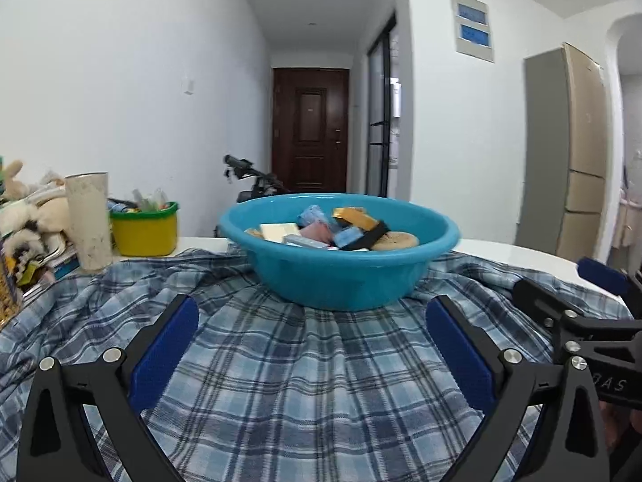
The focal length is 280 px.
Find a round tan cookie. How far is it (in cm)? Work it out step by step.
Position in the image: (396, 240)
Endpoints: (377, 241), (419, 241)
Span in pixels = 419 − 377 = 42 px
Actual span ≈ 6.3 cm
Depth = focal length × actual span ÷ span in pixels = 280 × 6.3 ÷ 42 = 42.0 cm
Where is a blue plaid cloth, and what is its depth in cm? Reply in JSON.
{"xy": [295, 385], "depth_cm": 19.9}
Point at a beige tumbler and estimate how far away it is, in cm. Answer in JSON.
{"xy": [88, 221], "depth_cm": 32.8}
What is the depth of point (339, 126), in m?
4.041
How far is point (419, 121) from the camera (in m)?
1.496
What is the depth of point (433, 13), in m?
1.296
